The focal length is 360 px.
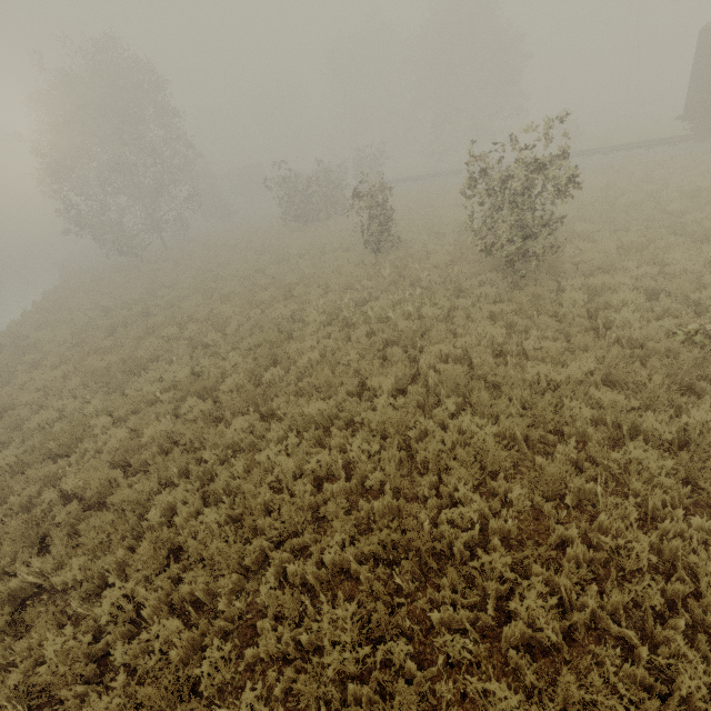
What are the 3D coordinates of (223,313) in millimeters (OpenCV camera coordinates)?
(-5208, -1648, 14062)

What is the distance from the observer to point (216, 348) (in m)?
11.0

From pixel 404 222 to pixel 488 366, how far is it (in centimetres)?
1482

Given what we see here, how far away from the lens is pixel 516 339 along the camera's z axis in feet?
26.3

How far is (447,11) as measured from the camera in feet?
111

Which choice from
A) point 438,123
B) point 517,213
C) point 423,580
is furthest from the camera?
point 438,123

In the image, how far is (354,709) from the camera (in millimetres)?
3393

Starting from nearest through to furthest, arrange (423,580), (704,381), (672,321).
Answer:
(423,580)
(704,381)
(672,321)

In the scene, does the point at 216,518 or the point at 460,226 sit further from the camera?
the point at 460,226

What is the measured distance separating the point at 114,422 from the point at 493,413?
9.48 meters

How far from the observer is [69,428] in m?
8.56

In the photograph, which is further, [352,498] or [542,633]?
[352,498]

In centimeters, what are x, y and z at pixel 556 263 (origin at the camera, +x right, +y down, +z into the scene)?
(585, -267, 1038)

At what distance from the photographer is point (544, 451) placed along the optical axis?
18.5 feet

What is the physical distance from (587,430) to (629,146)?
2540 cm

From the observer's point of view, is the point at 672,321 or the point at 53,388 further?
the point at 53,388

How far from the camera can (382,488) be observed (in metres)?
5.77

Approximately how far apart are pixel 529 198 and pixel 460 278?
2.85 metres

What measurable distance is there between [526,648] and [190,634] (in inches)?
149

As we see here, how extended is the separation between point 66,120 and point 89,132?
11.8 feet

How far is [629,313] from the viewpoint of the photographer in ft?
24.0

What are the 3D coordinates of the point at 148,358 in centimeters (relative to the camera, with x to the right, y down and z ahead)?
(-703, 9, 1205)
